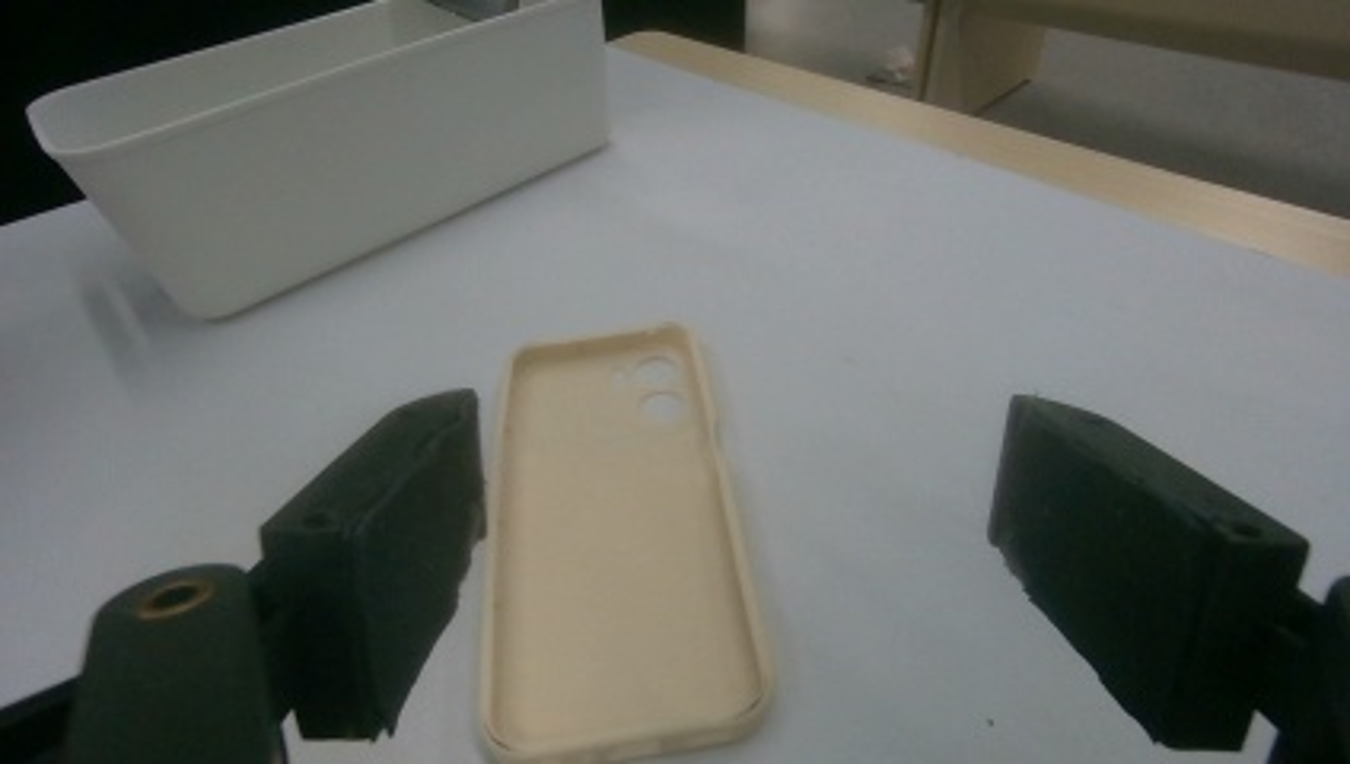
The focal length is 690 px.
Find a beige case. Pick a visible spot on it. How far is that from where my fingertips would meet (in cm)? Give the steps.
Where the fingertips would meet: pixel (729, 421), depth ≈ 11.2 cm
Beige case: pixel (625, 657), depth ≈ 20.2 cm
Ahead = object depth - fingertip depth = 20.2 - 11.2 = 9.0 cm
Right of the fingertips ≈ -2.3 cm
Down from the fingertips ≈ 7.4 cm
Distance = √(ahead² + right² + down²) = √(9.0² + (-2.3)² + 7.4²) = 11.9 cm
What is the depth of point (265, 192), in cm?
31.9
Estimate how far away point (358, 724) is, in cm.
6.7
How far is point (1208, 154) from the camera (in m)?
1.704
